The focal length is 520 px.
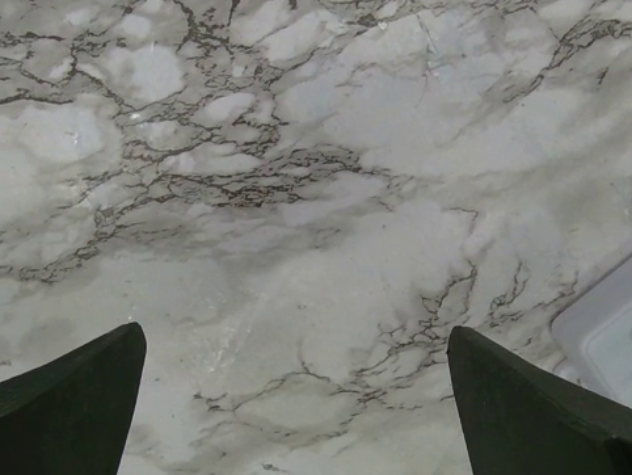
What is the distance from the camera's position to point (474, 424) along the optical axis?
0.123 meters

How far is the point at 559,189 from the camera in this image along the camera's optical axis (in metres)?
0.247

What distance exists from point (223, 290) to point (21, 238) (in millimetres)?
88

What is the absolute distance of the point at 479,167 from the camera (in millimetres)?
239

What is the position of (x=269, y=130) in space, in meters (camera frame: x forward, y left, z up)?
(0.223, 0.020, 0.045)

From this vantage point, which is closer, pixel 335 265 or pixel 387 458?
pixel 335 265

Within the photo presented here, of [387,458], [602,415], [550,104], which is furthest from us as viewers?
[387,458]

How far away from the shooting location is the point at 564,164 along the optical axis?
9.64 inches

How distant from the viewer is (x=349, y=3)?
0.714 feet

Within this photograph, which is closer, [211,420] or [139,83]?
[139,83]

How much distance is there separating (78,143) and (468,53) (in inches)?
6.71

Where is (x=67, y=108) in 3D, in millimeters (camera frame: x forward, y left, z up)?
(211, 101, 52)

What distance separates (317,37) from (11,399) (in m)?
0.180

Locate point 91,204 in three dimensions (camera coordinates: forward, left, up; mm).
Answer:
(219, 95, 14)

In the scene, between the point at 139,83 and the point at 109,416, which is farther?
the point at 139,83

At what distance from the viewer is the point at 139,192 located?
22.1cm

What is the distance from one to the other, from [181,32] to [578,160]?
0.188m

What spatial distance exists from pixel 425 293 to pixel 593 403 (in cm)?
16.1

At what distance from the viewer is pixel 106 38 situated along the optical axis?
8.19 inches

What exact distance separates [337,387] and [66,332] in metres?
0.130

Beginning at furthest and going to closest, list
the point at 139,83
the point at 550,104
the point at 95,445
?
the point at 550,104
the point at 139,83
the point at 95,445

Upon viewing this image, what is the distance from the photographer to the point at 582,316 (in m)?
0.245

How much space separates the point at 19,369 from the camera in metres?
0.229
